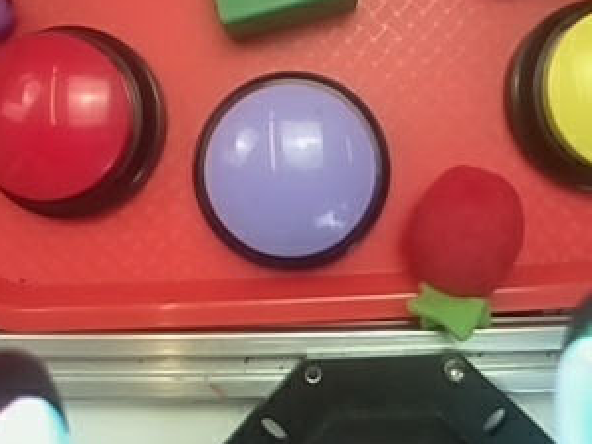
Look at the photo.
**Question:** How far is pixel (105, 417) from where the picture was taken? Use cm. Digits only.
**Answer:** 30.0

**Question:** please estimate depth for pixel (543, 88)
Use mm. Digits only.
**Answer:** 265

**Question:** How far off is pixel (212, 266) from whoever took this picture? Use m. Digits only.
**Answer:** 0.299

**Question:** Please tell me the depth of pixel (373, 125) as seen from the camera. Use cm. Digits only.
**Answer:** 27.5

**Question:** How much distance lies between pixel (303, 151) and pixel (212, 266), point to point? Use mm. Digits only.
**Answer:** 74

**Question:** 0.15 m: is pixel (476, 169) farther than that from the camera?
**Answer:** Yes.

